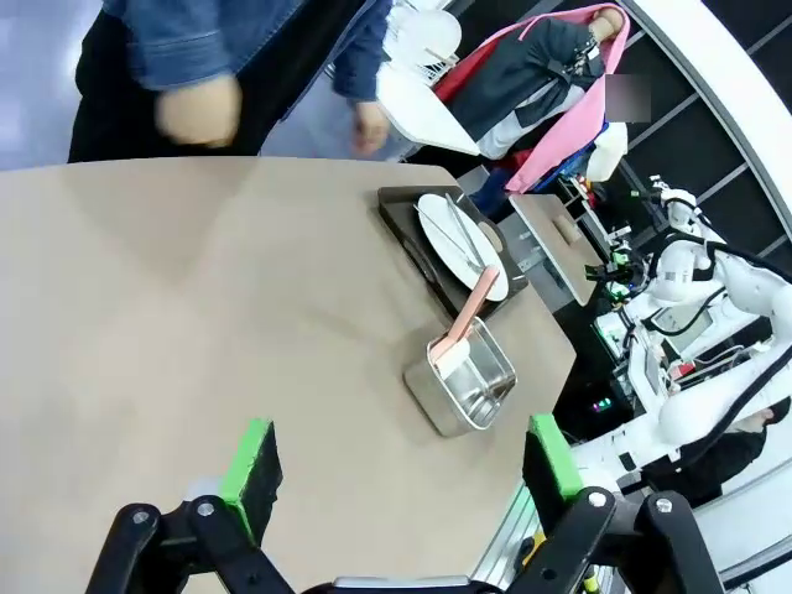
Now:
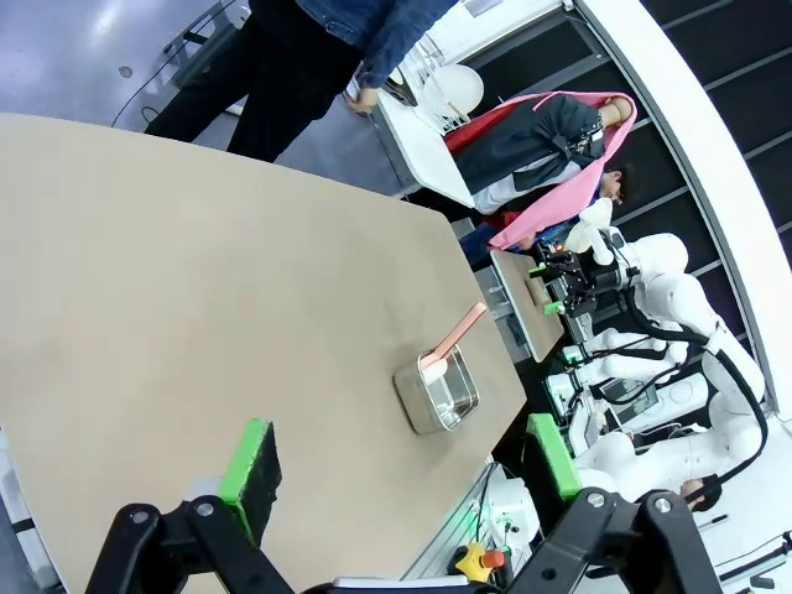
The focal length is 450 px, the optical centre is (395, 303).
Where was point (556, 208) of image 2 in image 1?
[568, 138]
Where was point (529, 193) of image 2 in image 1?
[536, 128]
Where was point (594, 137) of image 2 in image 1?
[591, 56]
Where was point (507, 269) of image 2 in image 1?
[531, 211]
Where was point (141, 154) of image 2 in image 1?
[36, 192]
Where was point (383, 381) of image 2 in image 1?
[391, 382]
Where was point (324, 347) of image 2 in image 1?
[304, 362]
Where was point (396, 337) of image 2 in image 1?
[402, 324]
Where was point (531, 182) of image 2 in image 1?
[536, 115]
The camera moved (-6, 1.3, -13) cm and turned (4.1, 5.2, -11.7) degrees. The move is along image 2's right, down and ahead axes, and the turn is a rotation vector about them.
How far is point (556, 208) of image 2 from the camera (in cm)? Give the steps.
In image 1: (568, 138)
Lens distortion: too large to triangulate
Estimated depth ≈ 202.3 cm
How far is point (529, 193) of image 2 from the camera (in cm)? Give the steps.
In image 1: (536, 128)
Lens distortion: too large to triangulate
Estimated depth ≈ 211.0 cm
